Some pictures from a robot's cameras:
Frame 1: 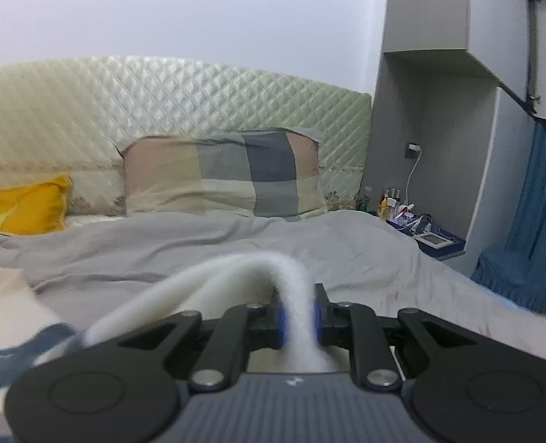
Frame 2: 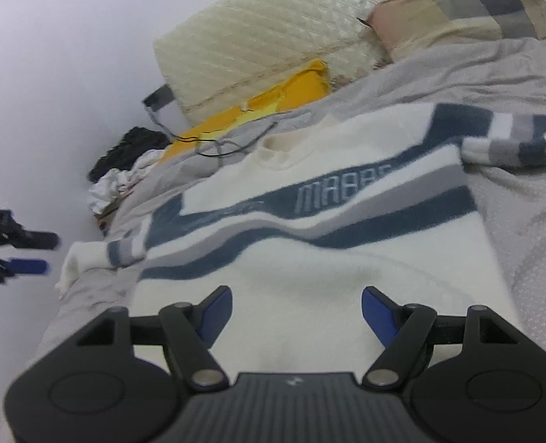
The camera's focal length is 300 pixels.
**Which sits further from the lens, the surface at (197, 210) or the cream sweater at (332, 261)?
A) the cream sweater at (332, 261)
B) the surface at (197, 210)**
B

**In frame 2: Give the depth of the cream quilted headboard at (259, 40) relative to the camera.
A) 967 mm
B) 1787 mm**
A

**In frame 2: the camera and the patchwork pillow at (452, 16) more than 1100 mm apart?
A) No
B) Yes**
A

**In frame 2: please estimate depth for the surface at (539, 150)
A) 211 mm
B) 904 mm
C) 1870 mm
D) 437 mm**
A

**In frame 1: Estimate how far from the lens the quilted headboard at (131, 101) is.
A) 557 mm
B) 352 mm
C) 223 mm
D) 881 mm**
D

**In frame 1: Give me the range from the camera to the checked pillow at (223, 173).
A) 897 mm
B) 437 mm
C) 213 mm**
A

